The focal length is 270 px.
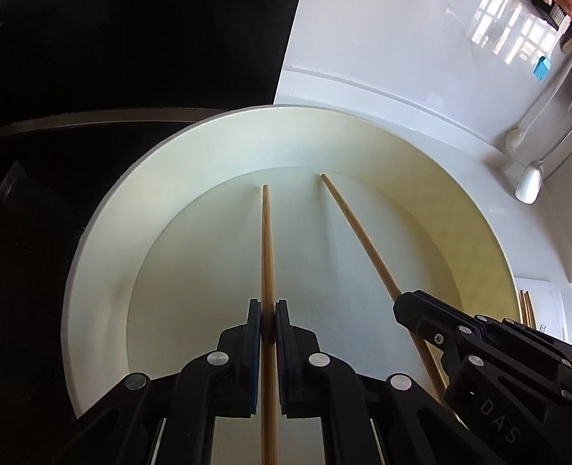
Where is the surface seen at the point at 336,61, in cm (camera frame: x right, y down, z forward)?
(6.9, -22.2, 29.0)

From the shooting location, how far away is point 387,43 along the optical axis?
0.260 m

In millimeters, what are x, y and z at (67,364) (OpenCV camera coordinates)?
(-85, 52, 67)

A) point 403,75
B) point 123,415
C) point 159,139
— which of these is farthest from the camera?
point 403,75

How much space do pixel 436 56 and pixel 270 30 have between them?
244mm

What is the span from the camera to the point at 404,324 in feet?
0.426

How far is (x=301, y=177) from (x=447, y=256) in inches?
5.98

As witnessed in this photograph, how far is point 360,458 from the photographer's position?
40mm

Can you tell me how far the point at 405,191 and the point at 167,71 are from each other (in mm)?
257

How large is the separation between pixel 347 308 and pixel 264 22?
245 mm

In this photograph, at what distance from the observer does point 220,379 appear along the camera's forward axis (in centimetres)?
6.9

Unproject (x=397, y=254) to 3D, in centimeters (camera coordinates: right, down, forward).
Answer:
(9.1, 1.7, 20.3)

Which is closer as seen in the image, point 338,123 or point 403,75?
point 338,123

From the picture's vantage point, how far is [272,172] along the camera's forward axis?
20.9cm

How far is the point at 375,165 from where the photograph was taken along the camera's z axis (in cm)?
21.2

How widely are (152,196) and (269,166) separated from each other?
0.099 m

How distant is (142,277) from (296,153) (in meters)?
0.146

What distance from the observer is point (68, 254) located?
120 millimetres

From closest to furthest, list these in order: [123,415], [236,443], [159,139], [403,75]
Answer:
[123,415]
[236,443]
[159,139]
[403,75]

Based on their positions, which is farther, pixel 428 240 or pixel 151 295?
pixel 428 240

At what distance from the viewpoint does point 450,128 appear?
1.181ft

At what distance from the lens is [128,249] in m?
0.133

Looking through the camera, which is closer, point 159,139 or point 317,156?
point 317,156
